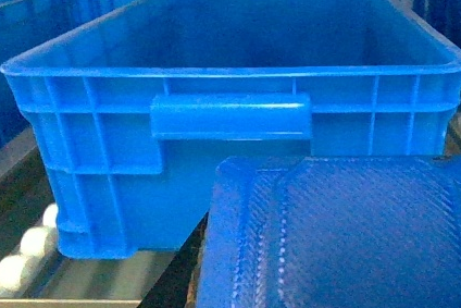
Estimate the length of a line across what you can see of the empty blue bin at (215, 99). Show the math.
Physical size ≈ 32.7 cm
Endpoints: (44, 161), (425, 25)
Size in the image = √((425 - 44)² + (161 - 25)²) = 405 px
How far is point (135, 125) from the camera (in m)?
0.293
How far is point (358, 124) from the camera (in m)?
0.291
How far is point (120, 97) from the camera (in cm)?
28.4
